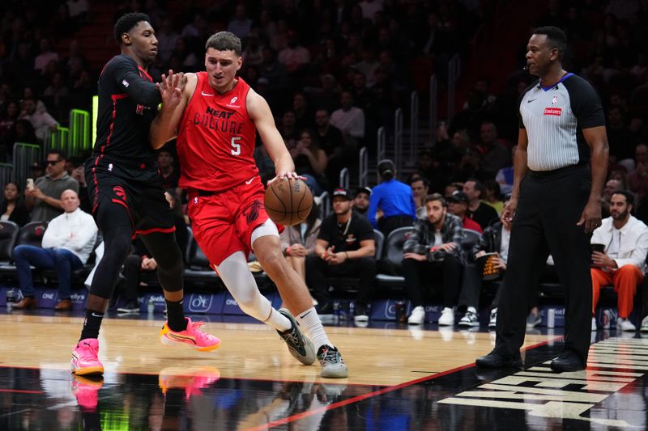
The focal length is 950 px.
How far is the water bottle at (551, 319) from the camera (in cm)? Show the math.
Opposite edges: (551, 308), (550, 328)
Real size ≈ 20.4 cm
Size in the image = √((551 - 550)² + (328 - 308)²) = 20 px
Depth = focal length × real size / size in the image = 950 × 20.4 / 20 = 969.0 cm
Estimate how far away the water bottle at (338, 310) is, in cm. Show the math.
Opposite edges: (337, 300), (337, 321)
Real size ≈ 23.4 cm
Size in the image = 321 - 300 = 21 px
Depth = focal length × real size / size in the image = 950 × 23.4 / 21 = 1058.6 cm
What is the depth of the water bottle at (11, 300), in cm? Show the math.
Opposite edges: (11, 288), (10, 312)
Real size ≈ 29.8 cm
Size in the image = √((11 - 10)² + (312 - 288)²) = 24 px
Depth = focal length × real size / size in the image = 950 × 29.8 / 24 = 1179.6 cm
